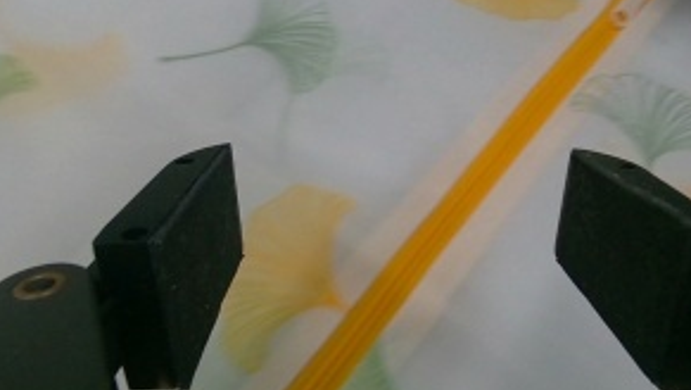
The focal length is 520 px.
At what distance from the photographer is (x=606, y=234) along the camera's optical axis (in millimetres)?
82

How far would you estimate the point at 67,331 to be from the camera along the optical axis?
64 mm

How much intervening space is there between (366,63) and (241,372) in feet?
0.363

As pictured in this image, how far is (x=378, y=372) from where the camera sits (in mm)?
137

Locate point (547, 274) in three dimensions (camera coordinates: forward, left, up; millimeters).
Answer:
(151, -60, -24)

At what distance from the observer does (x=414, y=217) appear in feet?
0.516

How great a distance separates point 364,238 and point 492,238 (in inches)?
1.54

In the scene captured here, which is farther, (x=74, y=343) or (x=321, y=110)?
(x=321, y=110)

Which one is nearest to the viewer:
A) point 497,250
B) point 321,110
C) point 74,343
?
point 74,343

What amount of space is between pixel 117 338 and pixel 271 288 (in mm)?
74

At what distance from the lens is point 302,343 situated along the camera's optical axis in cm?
14.0

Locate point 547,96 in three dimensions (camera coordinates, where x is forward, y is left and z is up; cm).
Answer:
(17.9, -7.2, 3.5)

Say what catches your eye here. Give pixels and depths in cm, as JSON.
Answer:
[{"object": "zipper", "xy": [433, 231], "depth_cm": 15.5}]

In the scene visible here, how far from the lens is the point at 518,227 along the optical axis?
157 millimetres

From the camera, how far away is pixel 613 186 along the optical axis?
0.080m

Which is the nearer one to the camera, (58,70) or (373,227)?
(373,227)

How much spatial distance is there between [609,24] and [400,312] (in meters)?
0.142

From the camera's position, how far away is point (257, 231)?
0.154 meters
